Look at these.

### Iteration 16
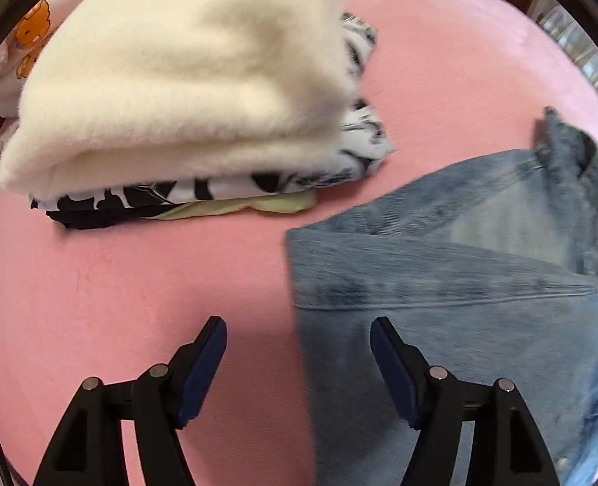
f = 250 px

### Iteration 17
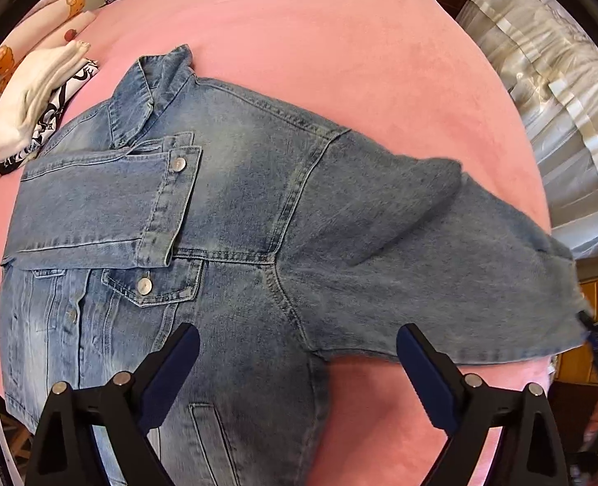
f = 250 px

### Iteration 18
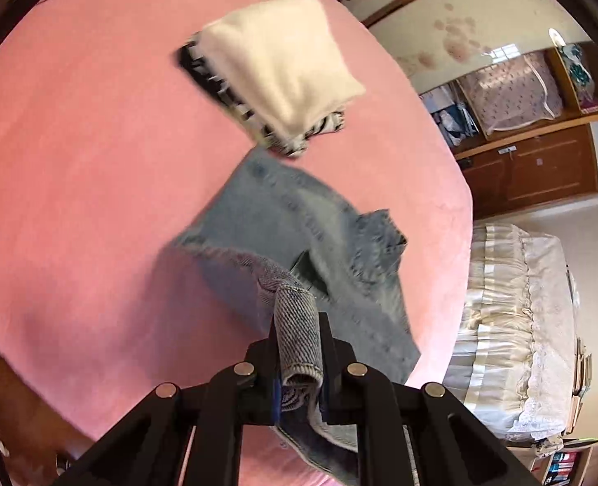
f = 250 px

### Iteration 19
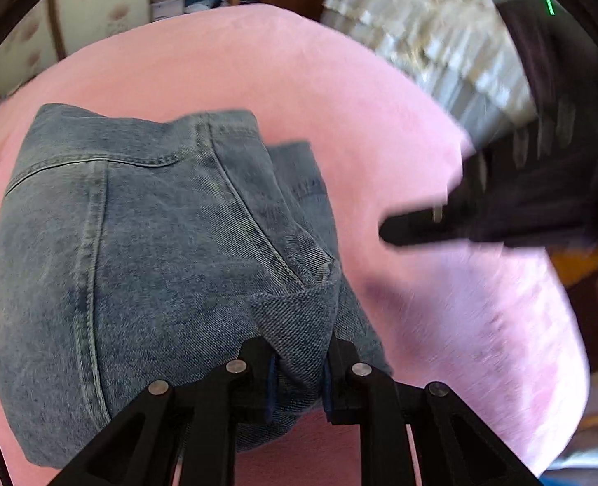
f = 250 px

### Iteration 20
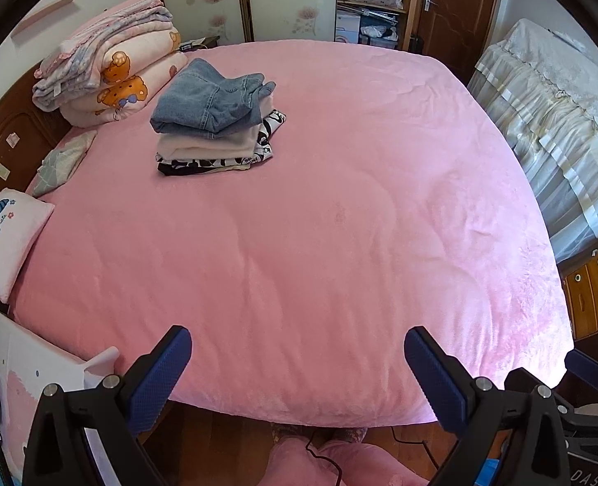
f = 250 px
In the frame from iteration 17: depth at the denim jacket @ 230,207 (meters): 0.232
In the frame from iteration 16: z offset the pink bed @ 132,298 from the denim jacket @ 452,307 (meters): 0.021
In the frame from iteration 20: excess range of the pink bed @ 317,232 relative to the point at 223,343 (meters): 0.104
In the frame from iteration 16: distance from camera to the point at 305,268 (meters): 0.126
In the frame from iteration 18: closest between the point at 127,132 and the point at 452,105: point at 127,132
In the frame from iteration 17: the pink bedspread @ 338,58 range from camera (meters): 0.298
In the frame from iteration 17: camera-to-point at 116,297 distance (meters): 0.205
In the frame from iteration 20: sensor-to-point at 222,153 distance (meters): 0.581
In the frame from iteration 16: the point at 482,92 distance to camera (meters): 0.163
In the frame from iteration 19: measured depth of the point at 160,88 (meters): 0.272
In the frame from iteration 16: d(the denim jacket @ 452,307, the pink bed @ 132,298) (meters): 0.182
